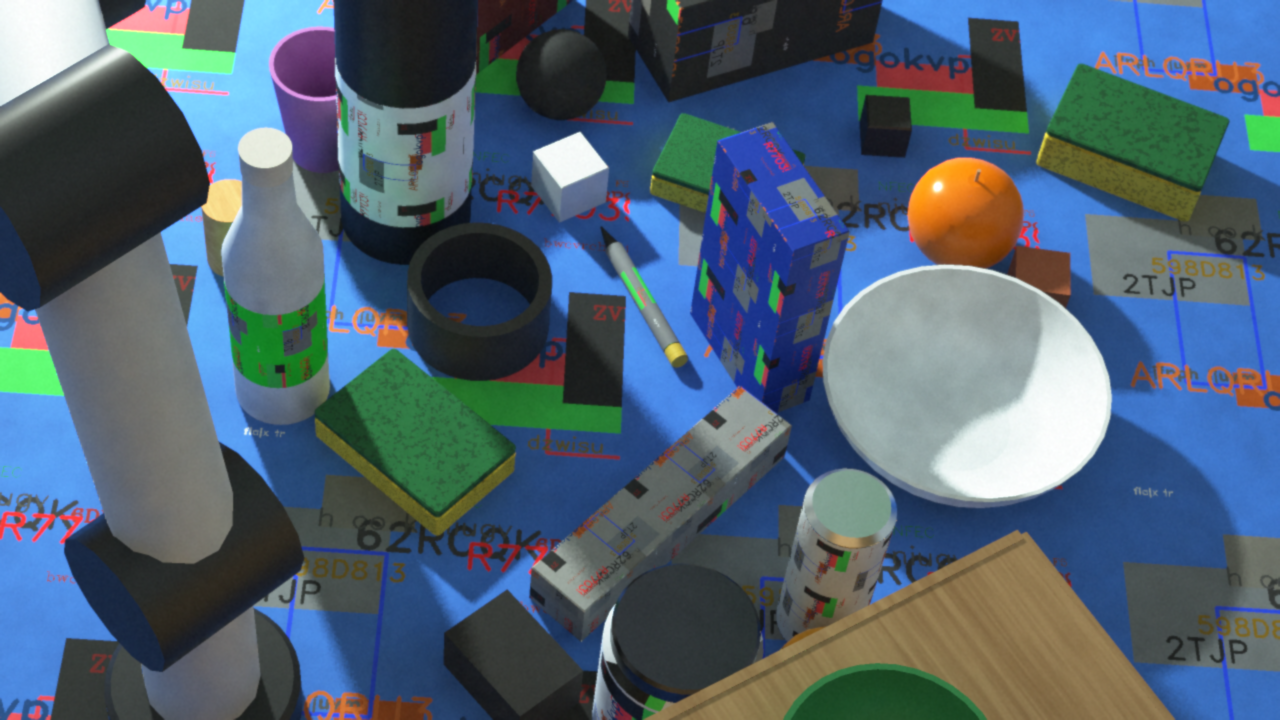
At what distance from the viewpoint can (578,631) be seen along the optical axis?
141.3 centimetres

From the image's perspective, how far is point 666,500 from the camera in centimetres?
144.1

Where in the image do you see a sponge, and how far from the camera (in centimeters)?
[415,441], 146.3 centimeters

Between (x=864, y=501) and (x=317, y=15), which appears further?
(x=317, y=15)

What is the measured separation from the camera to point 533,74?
63.89 inches

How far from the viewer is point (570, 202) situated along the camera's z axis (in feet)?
5.247

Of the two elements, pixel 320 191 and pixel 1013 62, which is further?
pixel 1013 62

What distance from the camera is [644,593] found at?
1.309 meters

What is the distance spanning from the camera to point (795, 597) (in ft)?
4.553

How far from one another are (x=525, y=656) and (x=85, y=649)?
0.261 meters

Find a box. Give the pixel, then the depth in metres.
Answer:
(659, 511), 1.436 metres

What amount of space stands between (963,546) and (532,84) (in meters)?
0.437

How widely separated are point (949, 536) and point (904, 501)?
37 mm

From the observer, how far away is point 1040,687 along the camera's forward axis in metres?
1.068

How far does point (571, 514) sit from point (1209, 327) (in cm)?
46.3

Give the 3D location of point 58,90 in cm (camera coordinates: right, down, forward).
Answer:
(-25.3, -11.7, 102.7)

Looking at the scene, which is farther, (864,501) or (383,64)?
(383,64)

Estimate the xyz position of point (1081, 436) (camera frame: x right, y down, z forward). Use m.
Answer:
(0.280, 0.049, 1.501)

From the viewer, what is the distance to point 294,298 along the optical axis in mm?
1396
